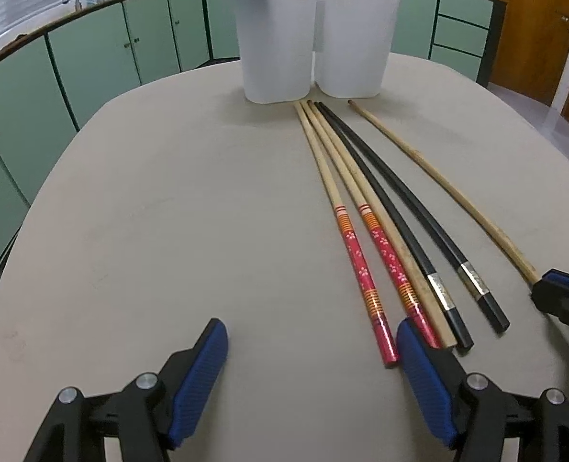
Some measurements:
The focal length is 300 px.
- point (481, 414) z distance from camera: 0.051 m
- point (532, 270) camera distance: 0.122 m
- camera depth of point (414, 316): 0.117 m
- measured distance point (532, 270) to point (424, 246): 0.070 m
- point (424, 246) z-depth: 0.145 m
